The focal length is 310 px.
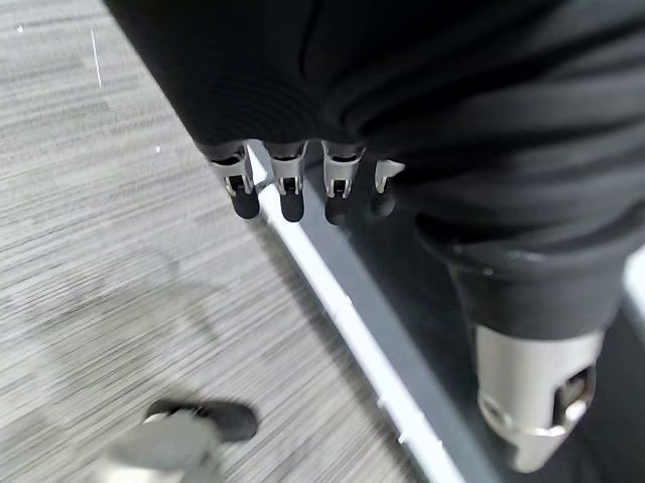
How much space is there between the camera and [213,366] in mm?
606

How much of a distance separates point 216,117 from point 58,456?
66.3 cm

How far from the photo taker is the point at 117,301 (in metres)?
0.583

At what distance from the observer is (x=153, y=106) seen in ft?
2.428

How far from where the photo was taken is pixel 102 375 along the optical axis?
541mm

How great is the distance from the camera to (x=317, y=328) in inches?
27.88

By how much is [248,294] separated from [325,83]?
0.645 metres

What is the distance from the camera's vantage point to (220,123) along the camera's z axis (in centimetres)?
8.6

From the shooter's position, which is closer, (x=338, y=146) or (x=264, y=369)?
(x=338, y=146)

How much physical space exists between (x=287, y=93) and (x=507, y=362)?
75 millimetres

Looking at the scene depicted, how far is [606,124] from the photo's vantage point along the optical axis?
44 millimetres

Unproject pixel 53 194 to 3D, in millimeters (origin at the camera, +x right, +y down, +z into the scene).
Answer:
(-528, -126, 602)

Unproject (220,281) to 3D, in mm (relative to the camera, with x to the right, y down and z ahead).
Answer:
(-230, 44, 661)

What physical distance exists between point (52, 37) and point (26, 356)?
2.332 feet

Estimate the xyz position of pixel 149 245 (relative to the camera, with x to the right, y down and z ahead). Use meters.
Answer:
(-0.362, -0.031, 0.634)

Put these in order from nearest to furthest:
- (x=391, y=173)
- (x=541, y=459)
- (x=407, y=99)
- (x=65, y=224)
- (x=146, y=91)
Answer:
1. (x=407, y=99)
2. (x=541, y=459)
3. (x=391, y=173)
4. (x=65, y=224)
5. (x=146, y=91)

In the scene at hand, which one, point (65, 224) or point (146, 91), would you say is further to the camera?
point (146, 91)

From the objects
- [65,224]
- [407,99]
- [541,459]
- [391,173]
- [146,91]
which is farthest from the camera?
[146,91]

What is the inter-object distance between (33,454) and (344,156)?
670 millimetres

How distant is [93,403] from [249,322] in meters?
0.284

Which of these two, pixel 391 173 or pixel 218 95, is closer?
pixel 218 95

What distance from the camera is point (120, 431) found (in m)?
0.528

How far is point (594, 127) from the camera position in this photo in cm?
4.4
